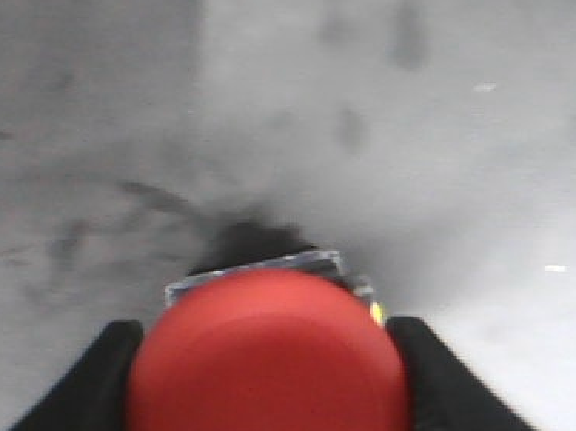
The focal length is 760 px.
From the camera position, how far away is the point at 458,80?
0.188 meters

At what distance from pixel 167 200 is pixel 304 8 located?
58mm

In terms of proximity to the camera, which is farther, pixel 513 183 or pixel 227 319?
pixel 513 183

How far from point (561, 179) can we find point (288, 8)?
79 mm

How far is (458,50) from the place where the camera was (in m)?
0.188

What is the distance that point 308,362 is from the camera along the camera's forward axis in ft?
0.334

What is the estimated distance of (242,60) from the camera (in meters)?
0.184

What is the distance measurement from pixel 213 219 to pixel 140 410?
0.088m

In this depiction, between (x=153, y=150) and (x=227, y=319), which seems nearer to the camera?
(x=227, y=319)

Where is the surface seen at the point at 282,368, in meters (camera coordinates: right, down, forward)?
(-0.001, 0.020, 0.101)

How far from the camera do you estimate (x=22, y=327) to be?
18.2cm

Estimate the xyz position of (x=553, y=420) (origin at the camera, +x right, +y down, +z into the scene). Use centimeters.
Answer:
(6.4, 5.0, 19.0)

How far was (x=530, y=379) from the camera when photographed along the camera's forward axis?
0.623 feet

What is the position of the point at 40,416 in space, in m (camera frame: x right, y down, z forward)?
(-0.028, 0.023, 0.088)

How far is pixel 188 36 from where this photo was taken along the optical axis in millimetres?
184

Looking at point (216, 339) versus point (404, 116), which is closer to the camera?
point (216, 339)

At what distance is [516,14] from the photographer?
7.42 inches

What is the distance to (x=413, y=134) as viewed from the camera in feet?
0.614

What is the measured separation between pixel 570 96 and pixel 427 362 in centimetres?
11.2

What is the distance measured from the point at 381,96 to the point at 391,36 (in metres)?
0.015

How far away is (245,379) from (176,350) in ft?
0.033
